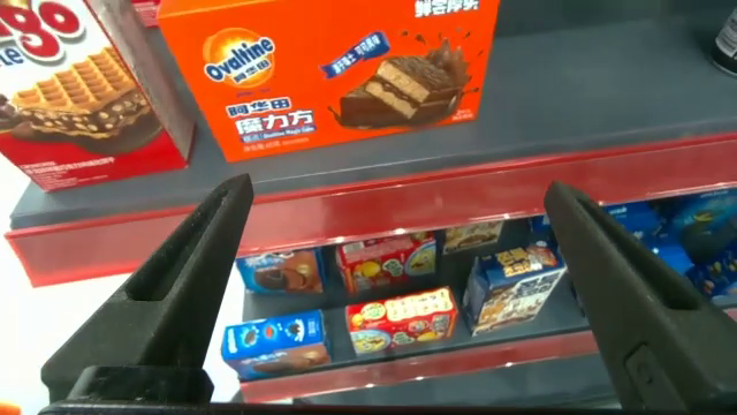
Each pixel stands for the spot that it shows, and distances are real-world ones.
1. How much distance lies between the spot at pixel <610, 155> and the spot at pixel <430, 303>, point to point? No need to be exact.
around 33 centimetres
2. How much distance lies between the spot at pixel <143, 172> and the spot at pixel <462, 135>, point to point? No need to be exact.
around 22 centimetres
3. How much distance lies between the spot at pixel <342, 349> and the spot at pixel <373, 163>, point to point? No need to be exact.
around 42 centimetres
